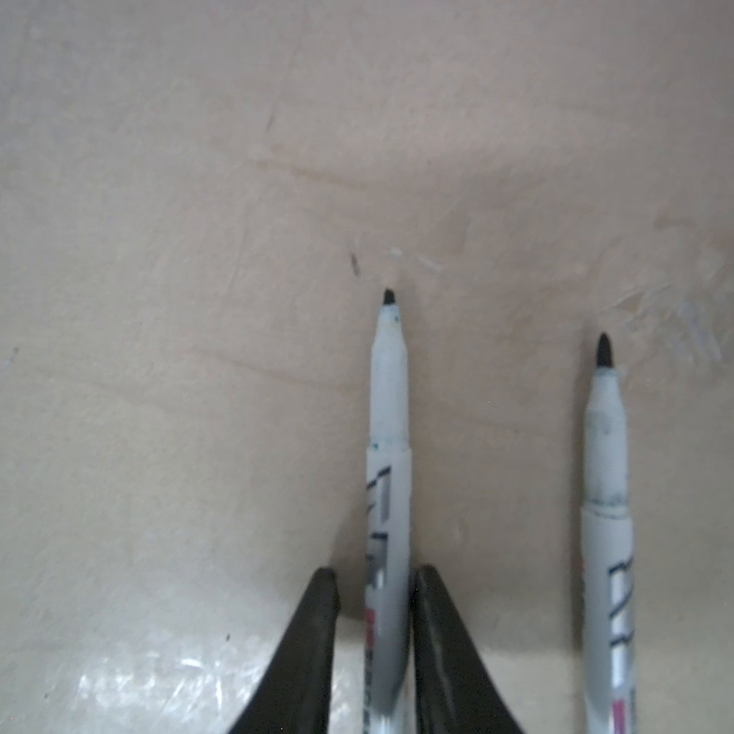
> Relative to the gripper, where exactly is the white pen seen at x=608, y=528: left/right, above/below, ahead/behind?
0.050 meters right, 0.018 meters up and 0.003 meters forward
